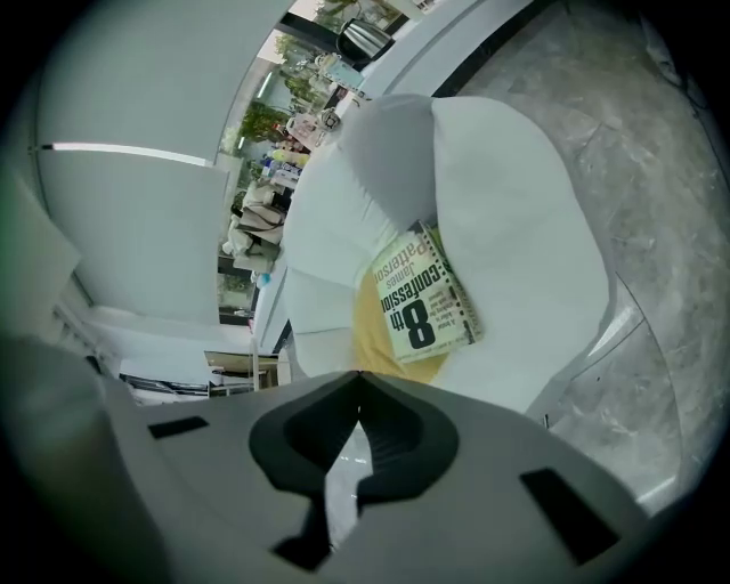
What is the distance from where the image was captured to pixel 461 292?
0.820 feet

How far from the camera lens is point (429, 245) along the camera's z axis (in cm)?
28.6

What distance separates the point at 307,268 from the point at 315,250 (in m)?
0.09

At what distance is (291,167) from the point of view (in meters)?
0.75

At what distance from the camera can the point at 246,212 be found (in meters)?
0.77

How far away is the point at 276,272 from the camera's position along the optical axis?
1085mm

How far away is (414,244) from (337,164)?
12.04 inches

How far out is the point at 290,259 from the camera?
0.64 metres

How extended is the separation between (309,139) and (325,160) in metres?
0.48

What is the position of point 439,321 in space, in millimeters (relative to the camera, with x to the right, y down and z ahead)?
(122, 55, 265)

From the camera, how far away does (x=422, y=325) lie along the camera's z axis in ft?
0.94

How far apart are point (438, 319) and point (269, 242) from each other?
99.4 centimetres

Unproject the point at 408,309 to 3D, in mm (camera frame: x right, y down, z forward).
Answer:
(81, 41, 310)

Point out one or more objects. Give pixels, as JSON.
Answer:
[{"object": "book", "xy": [424, 300]}, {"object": "seat", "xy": [513, 207]}]

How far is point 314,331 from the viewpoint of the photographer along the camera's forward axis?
0.63m
